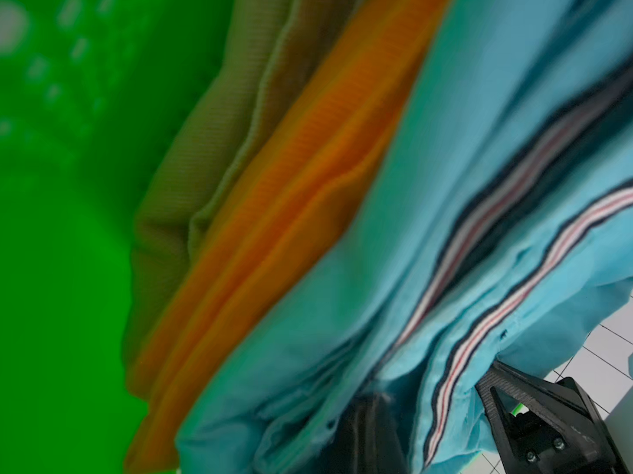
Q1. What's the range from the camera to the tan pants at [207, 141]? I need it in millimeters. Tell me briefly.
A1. 89 mm.

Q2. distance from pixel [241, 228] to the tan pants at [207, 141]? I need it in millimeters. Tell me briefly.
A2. Somewhere around 28 mm.

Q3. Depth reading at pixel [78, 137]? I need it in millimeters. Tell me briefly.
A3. Close to 85 mm.

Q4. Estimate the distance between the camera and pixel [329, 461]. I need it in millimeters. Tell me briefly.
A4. 65 mm from the camera.

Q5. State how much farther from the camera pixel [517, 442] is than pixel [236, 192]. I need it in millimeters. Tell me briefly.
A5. Roughly 94 mm.

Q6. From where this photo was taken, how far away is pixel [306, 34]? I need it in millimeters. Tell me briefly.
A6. 78 mm, roughly.

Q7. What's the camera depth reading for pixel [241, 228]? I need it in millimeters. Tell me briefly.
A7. Depth: 81 mm.

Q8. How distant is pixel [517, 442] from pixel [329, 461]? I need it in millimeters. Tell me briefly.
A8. Approximately 189 mm.

